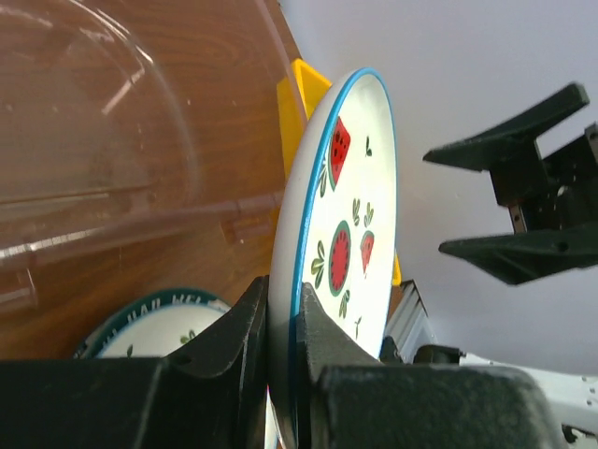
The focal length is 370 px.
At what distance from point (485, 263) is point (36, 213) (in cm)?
37.9

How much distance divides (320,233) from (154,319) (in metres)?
0.22

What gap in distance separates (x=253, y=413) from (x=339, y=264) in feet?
0.43

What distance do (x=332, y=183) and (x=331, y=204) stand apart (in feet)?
0.04

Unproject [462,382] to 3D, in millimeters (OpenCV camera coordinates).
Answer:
(14, 14, 32)

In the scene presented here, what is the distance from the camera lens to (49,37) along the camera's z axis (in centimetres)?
35.3

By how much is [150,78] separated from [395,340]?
0.61 metres

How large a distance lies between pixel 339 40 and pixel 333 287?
2.293 ft

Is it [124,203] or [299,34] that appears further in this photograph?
[299,34]

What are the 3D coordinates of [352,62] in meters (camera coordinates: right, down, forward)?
(0.100, -0.347, 0.762)

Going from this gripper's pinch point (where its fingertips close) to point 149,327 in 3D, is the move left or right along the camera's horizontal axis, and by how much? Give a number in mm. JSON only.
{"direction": "left", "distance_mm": 130}

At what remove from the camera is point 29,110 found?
322 millimetres

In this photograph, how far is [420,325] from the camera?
827 mm

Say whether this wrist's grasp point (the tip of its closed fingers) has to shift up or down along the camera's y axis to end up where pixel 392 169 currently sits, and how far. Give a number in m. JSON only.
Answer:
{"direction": "up", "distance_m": 0.067}

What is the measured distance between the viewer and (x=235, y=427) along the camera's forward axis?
2.66 inches

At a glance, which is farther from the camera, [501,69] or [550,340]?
[550,340]

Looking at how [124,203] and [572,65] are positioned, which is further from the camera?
[572,65]

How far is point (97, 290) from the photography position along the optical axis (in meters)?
0.33

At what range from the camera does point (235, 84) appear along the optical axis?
56.0 centimetres

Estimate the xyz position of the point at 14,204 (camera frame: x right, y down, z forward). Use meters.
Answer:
(-0.238, -0.019, 0.295)

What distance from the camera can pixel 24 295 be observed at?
170 mm

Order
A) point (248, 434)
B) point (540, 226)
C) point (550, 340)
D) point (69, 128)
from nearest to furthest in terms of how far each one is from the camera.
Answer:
point (248, 434) < point (540, 226) < point (69, 128) < point (550, 340)

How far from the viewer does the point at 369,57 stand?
2.432 feet

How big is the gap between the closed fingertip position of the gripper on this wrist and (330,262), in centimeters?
5.7

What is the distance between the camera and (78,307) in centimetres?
31.2

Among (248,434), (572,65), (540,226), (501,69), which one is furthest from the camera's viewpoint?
(501,69)

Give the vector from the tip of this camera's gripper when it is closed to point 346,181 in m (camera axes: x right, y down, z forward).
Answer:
(0.032, -0.051, 0.062)
